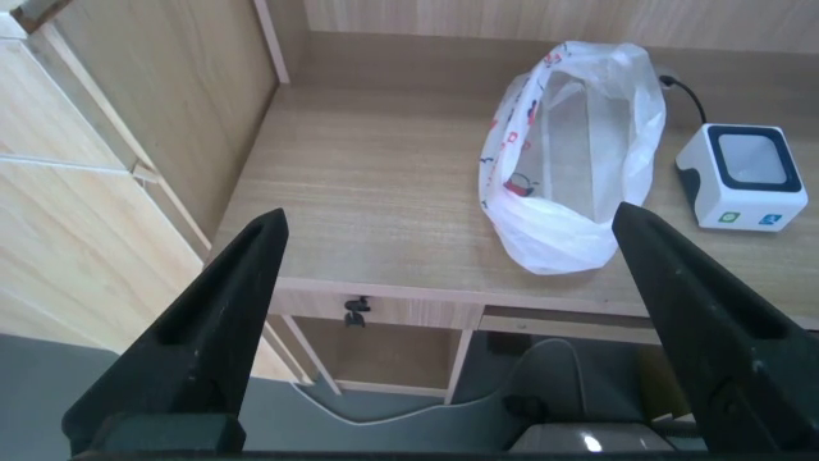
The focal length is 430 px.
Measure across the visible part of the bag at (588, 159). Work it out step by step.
Real size ≈ 19.1 cm
Edges: (487, 137), (652, 174)
Size in the image = √((652 − 487)² + (174 − 137)²) = 169 px
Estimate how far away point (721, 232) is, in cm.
50.3
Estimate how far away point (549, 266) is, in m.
0.44
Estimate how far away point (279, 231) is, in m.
0.12
